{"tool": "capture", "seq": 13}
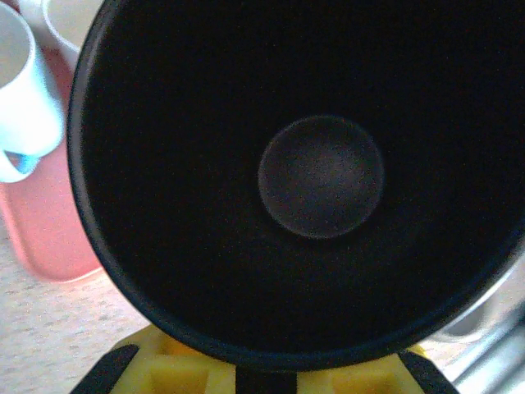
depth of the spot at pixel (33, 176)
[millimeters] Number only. 271
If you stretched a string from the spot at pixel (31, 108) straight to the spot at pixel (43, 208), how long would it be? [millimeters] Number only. 91
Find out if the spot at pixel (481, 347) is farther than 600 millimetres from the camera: no
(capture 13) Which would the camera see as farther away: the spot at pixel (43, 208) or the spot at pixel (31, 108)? spot at pixel (43, 208)
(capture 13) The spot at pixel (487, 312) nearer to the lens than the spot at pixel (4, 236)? yes
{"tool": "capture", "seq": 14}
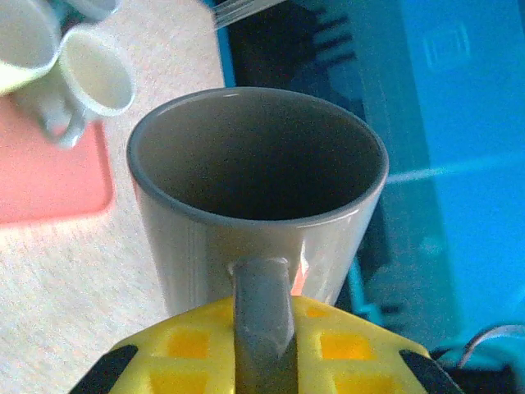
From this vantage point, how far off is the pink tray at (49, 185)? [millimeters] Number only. 342
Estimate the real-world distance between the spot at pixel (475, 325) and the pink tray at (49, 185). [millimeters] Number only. 766
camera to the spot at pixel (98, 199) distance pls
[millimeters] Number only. 393
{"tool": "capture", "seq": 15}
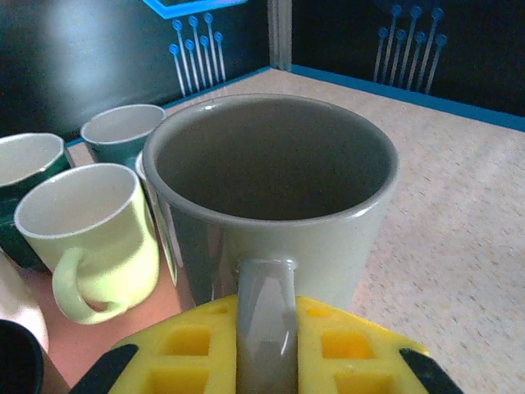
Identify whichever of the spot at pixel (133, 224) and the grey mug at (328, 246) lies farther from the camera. spot at pixel (133, 224)
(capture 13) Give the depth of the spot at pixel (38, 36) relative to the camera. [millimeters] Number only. 224
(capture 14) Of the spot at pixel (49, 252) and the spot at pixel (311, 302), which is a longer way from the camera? spot at pixel (49, 252)
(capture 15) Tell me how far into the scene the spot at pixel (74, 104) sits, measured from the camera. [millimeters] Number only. 525
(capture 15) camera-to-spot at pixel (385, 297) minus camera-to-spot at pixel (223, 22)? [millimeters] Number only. -399
